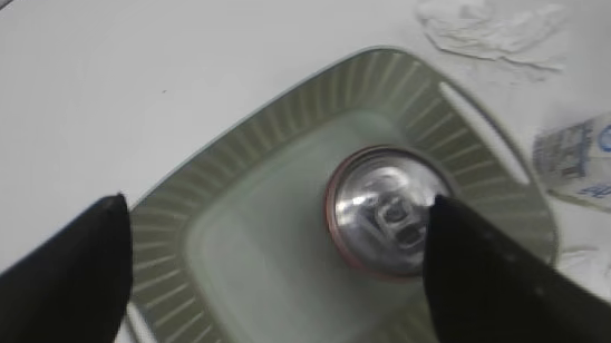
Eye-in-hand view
### Would lining up on the cola located at x=388, y=212 mean heading right? (yes/no)
yes

### How far do the arm's fingertips sit from the basket located at x=274, y=164? I need it in cm.
24.3 centimetres

### How far does the arm still need to advance before the fingertips are even with the cola located at x=388, y=212? I need it in cm.
14.3 centimetres

